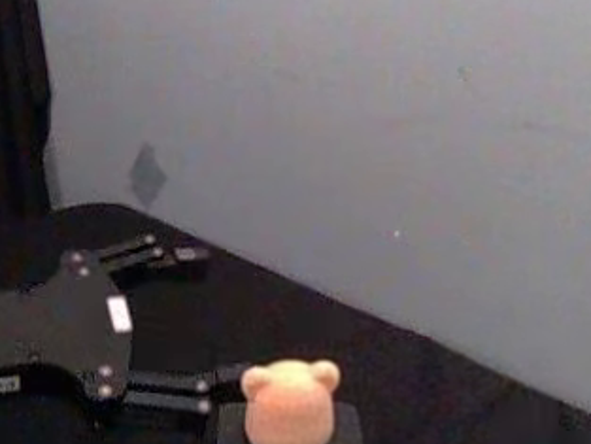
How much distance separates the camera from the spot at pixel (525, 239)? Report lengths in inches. 19.9 inches
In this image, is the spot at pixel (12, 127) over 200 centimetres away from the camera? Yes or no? no
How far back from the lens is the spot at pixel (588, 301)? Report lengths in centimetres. 48.6 centimetres
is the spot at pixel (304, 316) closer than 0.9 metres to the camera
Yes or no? yes
